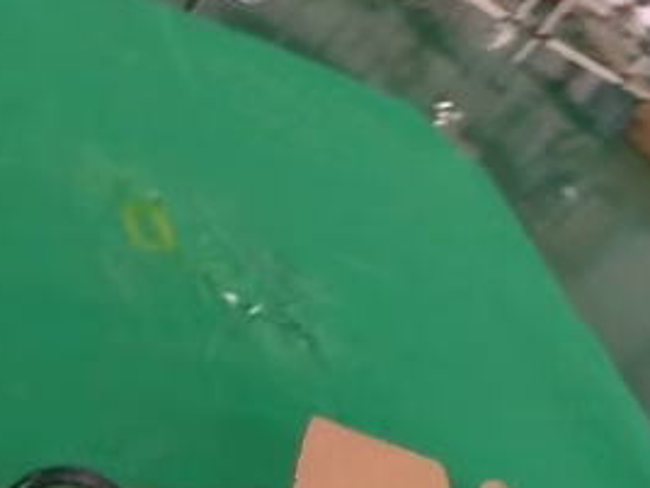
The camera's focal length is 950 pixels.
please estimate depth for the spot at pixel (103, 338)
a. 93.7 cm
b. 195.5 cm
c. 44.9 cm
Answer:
c.
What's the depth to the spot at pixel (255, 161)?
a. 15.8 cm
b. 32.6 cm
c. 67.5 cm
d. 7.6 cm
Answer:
c.
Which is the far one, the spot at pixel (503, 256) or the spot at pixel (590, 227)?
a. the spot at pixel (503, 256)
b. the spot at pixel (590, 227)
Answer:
b.
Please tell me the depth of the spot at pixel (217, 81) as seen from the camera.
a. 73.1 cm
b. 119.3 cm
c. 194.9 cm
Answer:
a.
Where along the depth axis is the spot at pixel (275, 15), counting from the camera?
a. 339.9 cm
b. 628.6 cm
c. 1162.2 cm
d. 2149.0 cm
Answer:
a.
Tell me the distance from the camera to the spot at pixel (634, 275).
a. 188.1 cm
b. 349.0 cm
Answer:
b.
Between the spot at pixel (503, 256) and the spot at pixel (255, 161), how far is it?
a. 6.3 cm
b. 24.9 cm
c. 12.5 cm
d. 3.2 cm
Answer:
b.
